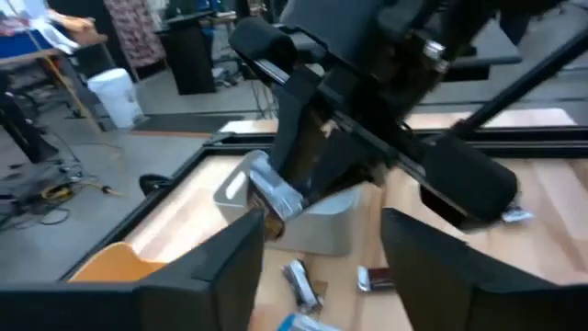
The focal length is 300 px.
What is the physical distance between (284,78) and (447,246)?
5.84 inches

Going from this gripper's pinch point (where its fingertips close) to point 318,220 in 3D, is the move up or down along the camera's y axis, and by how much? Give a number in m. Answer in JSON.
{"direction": "down", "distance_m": 0.042}

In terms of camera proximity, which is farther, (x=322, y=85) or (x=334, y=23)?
(x=322, y=85)

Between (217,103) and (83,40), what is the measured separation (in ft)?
5.547

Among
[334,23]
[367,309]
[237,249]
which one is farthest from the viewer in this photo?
[367,309]

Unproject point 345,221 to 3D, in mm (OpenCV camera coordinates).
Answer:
(58, 63, 352)

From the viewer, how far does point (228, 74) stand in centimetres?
399.8

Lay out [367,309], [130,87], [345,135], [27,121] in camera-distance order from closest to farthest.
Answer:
1. [345,135]
2. [367,309]
3. [27,121]
4. [130,87]

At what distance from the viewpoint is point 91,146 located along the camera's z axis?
320.4cm

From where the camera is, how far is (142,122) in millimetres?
3586

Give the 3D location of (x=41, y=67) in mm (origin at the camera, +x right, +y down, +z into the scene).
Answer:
(-3046, -1199, 3518)

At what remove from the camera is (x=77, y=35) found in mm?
3385

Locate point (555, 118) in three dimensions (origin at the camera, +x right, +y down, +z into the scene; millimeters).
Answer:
(472, -91, 537)

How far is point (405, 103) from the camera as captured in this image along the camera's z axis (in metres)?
0.159

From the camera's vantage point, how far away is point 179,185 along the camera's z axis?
1.995 ft

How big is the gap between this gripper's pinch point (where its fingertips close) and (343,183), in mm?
75

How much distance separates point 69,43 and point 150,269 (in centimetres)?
366.4

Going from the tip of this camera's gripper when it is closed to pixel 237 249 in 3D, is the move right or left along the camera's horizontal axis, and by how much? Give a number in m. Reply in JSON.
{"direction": "left", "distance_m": 0.025}

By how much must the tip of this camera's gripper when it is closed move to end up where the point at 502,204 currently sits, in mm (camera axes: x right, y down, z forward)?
(73, -4, 10)

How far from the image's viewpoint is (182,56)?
147.51 inches

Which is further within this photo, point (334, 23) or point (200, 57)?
point (200, 57)

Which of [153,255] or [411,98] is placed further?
[153,255]

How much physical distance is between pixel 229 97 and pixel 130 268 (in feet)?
11.517

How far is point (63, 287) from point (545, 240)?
17.72 inches

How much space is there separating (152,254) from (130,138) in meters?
3.213

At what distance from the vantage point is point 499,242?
1.162 feet

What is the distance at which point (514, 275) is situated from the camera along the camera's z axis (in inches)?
2.38
